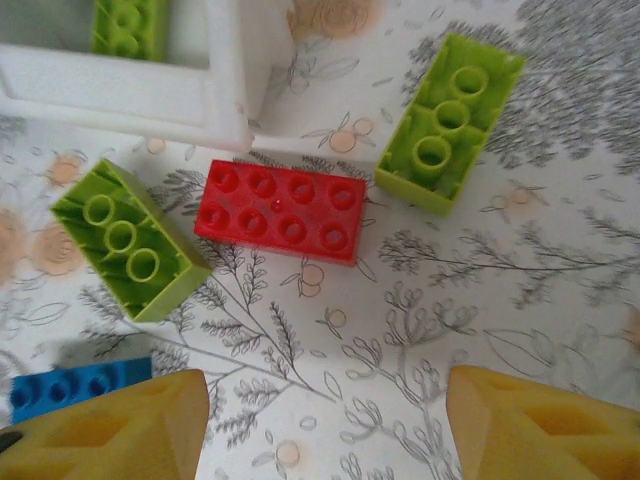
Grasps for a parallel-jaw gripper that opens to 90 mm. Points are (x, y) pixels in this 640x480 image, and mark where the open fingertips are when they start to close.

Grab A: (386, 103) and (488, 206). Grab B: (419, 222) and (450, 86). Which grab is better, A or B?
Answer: A

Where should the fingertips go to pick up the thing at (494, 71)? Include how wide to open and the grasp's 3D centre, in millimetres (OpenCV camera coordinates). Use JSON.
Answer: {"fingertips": [[385, 110], [507, 161]], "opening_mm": 54, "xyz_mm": [50, -43, 160]}

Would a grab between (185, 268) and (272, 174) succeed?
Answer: No

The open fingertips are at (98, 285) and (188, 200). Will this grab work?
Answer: Yes

